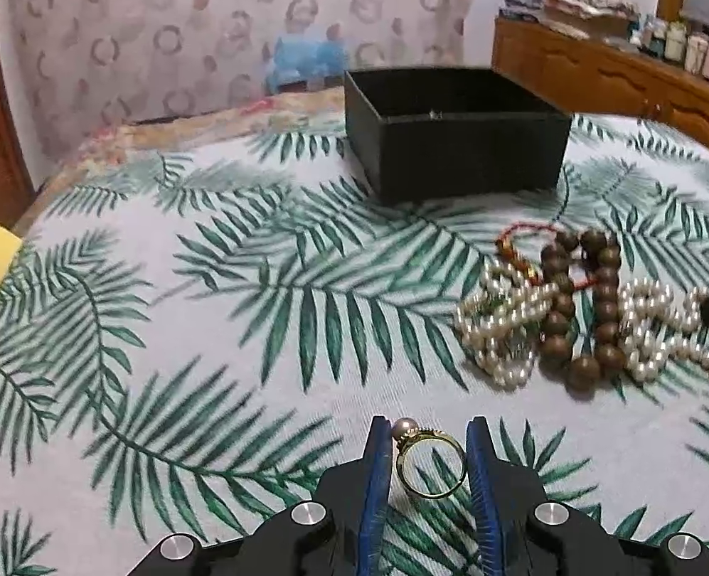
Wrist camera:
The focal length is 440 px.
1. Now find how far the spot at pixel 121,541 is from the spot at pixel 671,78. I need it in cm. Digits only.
162.6
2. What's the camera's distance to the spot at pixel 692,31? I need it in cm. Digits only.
123.7
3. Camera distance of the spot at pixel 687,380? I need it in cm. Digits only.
15.3
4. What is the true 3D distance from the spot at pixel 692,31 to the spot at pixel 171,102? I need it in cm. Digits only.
240.0
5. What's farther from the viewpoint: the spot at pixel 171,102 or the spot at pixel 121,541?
spot at pixel 171,102
